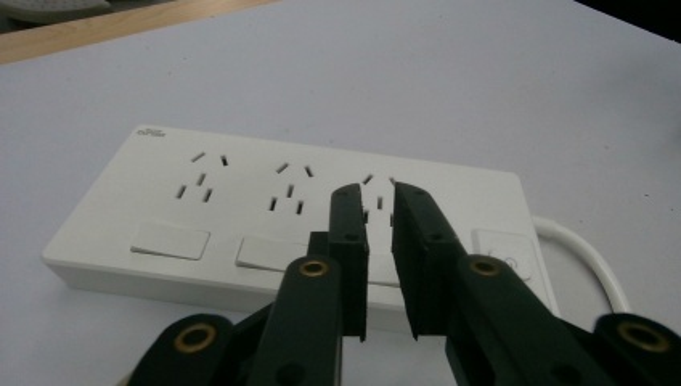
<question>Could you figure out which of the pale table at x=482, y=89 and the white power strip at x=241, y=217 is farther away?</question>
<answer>the pale table</answer>
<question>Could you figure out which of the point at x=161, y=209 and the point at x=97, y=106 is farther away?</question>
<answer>the point at x=97, y=106</answer>
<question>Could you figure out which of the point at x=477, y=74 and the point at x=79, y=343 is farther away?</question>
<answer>the point at x=477, y=74</answer>
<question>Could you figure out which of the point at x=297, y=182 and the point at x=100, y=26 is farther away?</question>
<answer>the point at x=100, y=26</answer>
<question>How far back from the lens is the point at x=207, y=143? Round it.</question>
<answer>about 7 in</answer>
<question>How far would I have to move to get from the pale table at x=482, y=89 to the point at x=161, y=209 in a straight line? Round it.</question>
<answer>about 10 in</answer>
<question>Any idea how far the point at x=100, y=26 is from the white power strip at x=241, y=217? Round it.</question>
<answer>about 12 in</answer>
